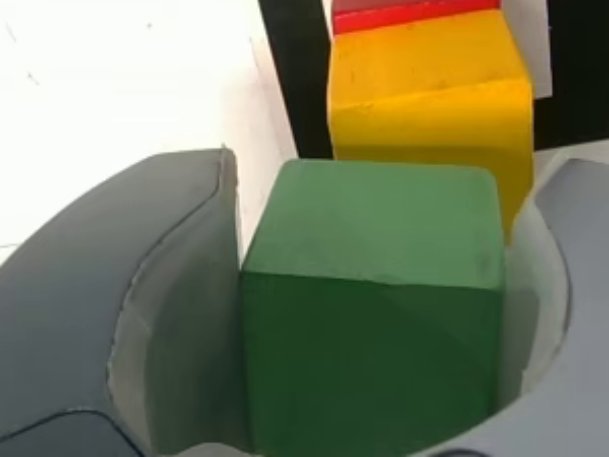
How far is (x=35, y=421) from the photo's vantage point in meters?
0.073

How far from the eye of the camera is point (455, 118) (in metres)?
0.161

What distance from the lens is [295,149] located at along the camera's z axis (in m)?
0.258

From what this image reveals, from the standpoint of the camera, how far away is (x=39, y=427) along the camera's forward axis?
72 millimetres

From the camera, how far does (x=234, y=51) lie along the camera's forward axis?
0.241 meters

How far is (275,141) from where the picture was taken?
25.7cm

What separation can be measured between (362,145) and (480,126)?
2.4cm

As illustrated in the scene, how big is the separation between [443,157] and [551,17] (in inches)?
3.52

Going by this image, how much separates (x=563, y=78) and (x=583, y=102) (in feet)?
0.034

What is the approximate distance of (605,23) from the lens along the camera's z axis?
0.758 feet

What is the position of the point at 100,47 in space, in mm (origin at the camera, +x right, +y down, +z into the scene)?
(-63, -56, 241)

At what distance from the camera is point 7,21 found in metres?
0.238

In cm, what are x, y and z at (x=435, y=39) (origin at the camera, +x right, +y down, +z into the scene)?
(2.9, -4.2, 18.0)

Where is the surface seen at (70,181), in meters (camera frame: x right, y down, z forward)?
(-0.082, -0.016, 0.270)

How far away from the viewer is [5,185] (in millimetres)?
272
